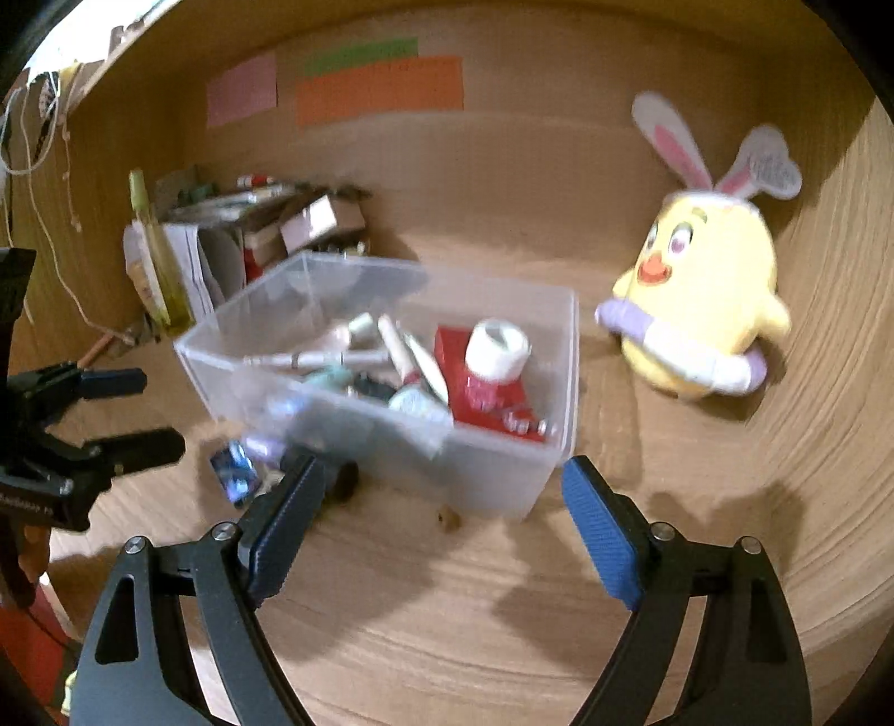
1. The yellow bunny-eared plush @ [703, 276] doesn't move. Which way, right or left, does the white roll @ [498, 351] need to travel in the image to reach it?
Right
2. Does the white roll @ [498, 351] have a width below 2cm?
No
